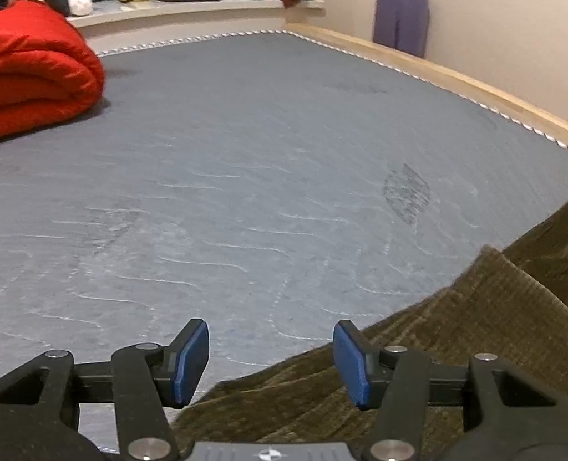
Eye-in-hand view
The surface at [290, 18] is how far from the camera? Round it.

152 cm

The surface at [300, 71] is how far from the camera? Round it.

106 cm

The surface at [424, 103] is how far from the camera? Round it.

91 cm

The surface at [116, 13] is how far from the camera? Round it.

114 cm

The surface at [272, 33] is how far from the camera? Round it.

149 cm

The surface at [371, 127] is how far from the camera? Round it.

75 cm

